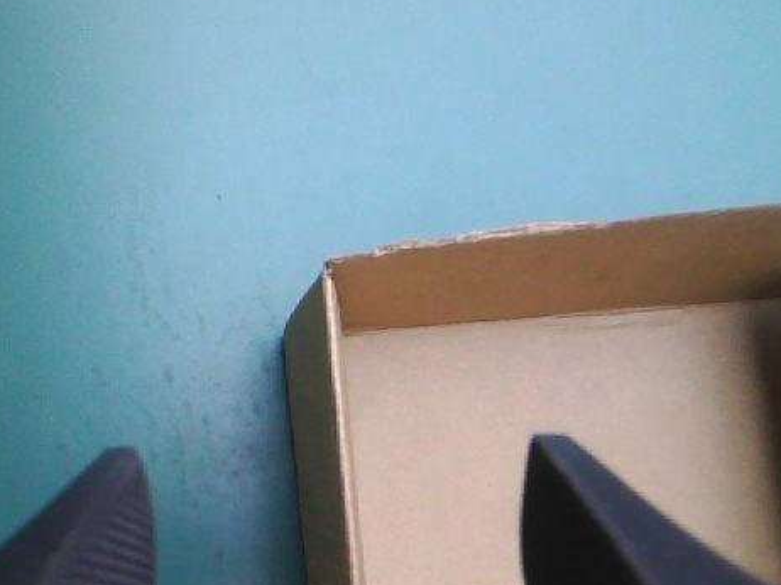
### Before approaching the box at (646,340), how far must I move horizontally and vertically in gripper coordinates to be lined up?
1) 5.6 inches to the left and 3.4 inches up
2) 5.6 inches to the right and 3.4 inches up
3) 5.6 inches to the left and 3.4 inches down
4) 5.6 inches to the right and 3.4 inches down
4)

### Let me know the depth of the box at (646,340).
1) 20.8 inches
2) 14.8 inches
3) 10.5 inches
2)

